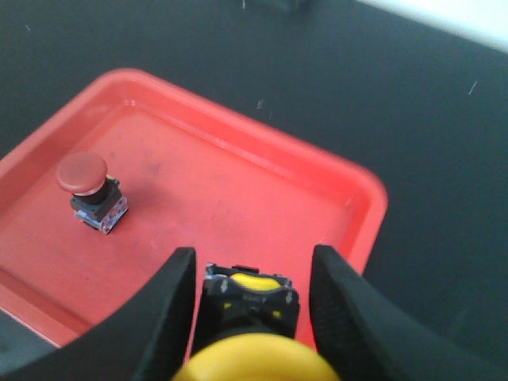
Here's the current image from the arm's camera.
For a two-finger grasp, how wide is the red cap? 0.037 metres
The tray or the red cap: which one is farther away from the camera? the tray
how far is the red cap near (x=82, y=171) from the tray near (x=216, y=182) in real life 0.136 metres
